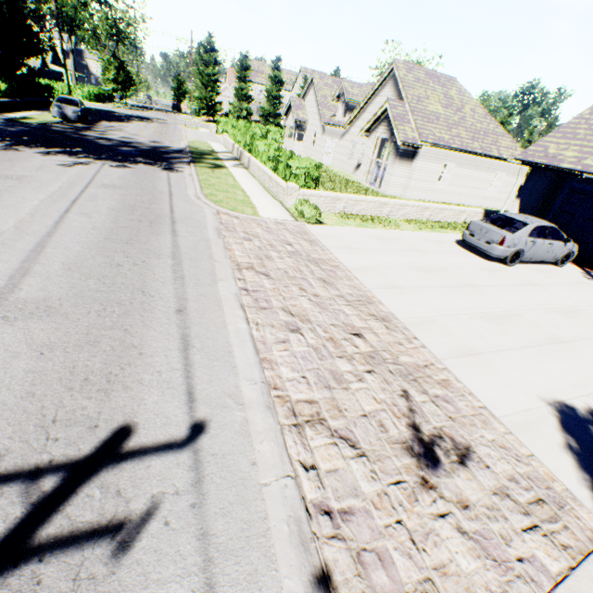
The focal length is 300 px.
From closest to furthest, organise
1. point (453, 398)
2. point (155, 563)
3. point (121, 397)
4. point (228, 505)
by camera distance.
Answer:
point (155, 563) < point (228, 505) < point (121, 397) < point (453, 398)

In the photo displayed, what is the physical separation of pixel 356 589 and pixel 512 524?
1.89 m

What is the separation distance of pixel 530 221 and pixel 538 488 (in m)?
10.3

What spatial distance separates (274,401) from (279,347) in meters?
1.08

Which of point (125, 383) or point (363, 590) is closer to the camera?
point (363, 590)

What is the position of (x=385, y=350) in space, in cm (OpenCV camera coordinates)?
(160, 97, 530)

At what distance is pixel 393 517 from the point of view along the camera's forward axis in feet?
9.77

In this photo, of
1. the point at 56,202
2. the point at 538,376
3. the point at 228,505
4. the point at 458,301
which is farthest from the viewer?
the point at 56,202

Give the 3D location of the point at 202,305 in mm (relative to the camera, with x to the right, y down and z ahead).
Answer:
(-1762, 165, 5555)

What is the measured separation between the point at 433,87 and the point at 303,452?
25270 mm

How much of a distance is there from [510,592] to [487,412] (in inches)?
90.3

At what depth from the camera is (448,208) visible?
15.2 m

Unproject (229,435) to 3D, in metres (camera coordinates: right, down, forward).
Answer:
(-0.78, 1.61, 3.43)

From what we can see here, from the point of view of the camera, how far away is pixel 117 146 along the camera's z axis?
58.9 feet

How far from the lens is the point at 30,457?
9.52ft

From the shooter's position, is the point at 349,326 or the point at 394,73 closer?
the point at 349,326

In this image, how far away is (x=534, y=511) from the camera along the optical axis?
3289mm

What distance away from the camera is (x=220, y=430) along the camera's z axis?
3473 mm

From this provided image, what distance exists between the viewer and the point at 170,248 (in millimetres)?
7336

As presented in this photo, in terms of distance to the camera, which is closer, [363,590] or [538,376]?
[363,590]

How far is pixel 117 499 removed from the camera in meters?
2.72

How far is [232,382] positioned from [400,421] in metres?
2.35

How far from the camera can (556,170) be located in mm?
11641
